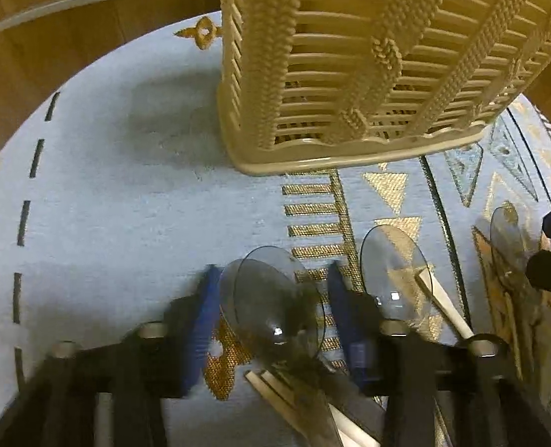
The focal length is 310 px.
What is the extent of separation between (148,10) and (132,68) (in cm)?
9.0

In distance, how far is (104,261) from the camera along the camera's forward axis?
12.6 cm

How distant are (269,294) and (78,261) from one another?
0.300 feet

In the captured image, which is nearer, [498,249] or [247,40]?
[247,40]

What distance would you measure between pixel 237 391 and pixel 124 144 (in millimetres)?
135

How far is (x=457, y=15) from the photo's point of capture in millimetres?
70

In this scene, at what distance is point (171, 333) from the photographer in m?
0.080

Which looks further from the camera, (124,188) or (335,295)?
(124,188)

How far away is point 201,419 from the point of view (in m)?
0.108

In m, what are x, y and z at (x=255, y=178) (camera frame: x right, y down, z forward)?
(-0.010, -0.022, 0.150)

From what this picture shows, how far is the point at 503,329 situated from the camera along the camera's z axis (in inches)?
5.33

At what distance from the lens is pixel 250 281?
5.13 inches

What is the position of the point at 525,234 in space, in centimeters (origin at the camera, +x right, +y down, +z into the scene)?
(17.3, 1.2, 16.0)

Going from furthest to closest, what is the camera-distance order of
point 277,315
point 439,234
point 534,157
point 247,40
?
point 534,157
point 439,234
point 277,315
point 247,40

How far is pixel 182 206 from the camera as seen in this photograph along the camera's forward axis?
5.52 inches

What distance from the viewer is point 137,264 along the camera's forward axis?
12.8 centimetres

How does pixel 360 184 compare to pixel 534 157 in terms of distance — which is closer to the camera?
pixel 360 184

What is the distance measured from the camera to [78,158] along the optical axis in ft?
0.464

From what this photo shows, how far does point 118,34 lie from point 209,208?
216 mm

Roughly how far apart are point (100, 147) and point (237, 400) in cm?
14.4

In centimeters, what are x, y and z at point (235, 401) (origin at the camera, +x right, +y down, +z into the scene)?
(-1.6, 7.6, 11.3)

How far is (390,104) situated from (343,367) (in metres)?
0.115

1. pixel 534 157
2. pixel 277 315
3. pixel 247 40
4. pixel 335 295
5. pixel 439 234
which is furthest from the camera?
pixel 534 157
